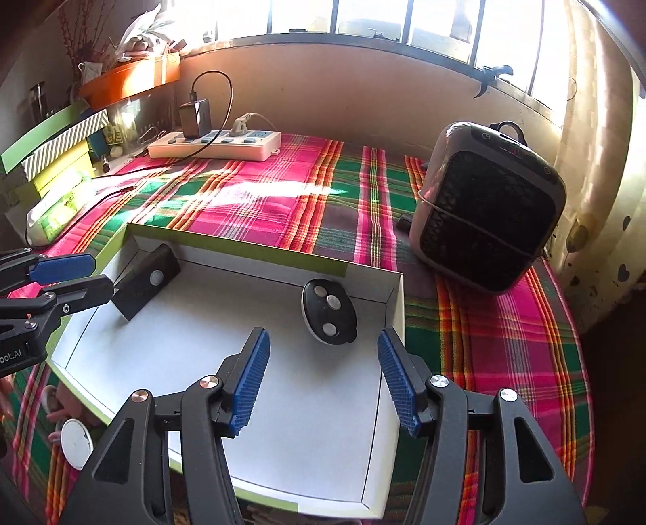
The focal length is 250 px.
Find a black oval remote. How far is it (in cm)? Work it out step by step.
Position in the image: (329, 311)
Edges: (322, 278), (335, 345)
Size in the image = sqrt((335 - 322)^2 + (345 - 278)^2) = 68 px
Real size: about 4.5 cm
Distance from the camera = focal length * real size / size in the image = 250 * 4.5 / 68 = 16.5 cm
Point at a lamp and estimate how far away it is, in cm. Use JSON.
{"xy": [145, 283], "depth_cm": 15.7}
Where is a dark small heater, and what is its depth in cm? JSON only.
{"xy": [489, 218], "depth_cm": 14.9}
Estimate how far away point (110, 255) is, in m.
0.161
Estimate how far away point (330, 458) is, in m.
0.110
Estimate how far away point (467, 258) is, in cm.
17.7
